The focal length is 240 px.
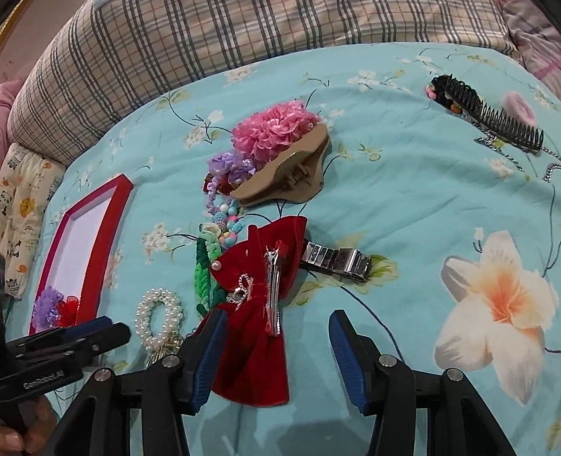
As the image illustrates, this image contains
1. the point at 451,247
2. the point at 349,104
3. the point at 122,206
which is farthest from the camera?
the point at 122,206

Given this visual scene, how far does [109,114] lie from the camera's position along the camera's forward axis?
425 millimetres

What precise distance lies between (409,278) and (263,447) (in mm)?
131

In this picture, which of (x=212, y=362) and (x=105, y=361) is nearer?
(x=212, y=362)

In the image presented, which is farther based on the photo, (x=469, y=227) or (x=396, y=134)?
(x=396, y=134)

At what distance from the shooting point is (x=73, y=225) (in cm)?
36.2

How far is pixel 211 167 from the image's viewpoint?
0.792 feet

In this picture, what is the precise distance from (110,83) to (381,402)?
0.629m

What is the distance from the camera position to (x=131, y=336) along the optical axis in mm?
190

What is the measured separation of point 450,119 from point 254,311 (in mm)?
258

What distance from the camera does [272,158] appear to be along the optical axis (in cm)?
22.4

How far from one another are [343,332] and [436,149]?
177mm

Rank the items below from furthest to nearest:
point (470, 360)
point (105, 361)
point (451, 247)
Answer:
point (105, 361) > point (451, 247) > point (470, 360)

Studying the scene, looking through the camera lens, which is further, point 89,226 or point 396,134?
point 89,226

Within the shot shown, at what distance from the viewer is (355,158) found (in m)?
0.202

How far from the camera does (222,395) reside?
0.368ft

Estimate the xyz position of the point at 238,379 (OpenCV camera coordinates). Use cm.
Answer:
(-2.3, 8.4, 11.5)

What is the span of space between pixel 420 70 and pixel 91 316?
526mm

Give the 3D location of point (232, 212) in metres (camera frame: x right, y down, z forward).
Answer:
(-0.047, -0.016, 0.237)

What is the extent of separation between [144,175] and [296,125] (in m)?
0.259

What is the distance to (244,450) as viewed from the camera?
3.69 inches

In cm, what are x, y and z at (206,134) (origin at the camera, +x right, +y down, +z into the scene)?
(-10.8, -14.1, 33.0)

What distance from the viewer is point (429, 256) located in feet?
0.436
